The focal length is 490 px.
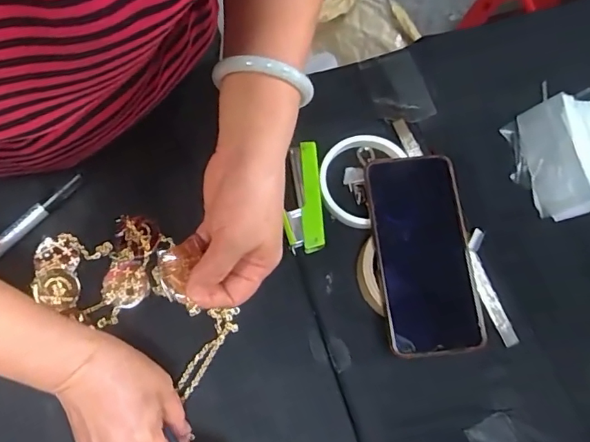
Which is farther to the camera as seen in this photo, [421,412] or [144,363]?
[421,412]

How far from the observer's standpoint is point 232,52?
358mm

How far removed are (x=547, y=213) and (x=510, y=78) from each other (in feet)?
0.623

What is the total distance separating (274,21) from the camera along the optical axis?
33.7 centimetres

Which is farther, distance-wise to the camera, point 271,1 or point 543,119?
point 543,119

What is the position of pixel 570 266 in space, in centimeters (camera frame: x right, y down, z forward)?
(24.6, 4.0, 46.0)

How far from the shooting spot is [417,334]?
15.65 inches

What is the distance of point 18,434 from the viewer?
412 mm

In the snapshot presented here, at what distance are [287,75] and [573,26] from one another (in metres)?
0.535

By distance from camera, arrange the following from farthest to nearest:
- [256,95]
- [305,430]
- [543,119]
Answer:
1. [543,119]
2. [305,430]
3. [256,95]

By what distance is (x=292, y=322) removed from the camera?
1.460 ft

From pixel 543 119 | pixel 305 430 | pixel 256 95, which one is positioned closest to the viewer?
pixel 256 95

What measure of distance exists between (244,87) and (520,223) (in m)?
0.292

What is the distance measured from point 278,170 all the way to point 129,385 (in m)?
0.184

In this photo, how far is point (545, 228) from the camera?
1.549 feet

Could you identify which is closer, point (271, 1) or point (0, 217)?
point (271, 1)

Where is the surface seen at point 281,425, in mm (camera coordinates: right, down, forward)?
(-12, 172, 420)

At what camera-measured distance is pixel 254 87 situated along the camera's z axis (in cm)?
33.6

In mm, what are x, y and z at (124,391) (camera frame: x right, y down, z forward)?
(-120, 119, 340)

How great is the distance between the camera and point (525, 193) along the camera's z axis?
1.576 ft

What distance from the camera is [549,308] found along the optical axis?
45.1 cm

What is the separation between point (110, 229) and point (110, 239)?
0.040ft

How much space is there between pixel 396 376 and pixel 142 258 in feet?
0.805
